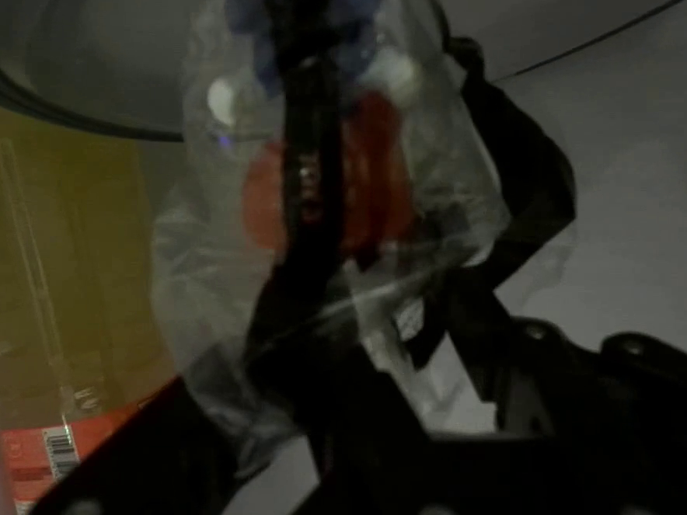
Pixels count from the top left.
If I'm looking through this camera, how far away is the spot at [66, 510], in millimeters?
76

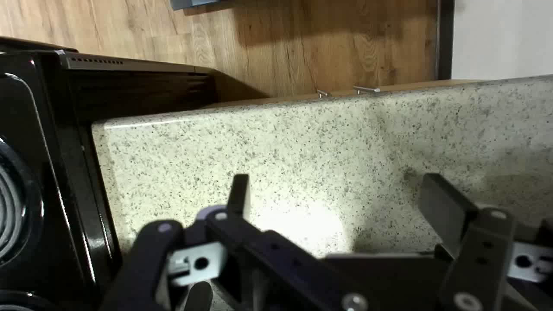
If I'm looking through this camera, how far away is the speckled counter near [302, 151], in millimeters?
460

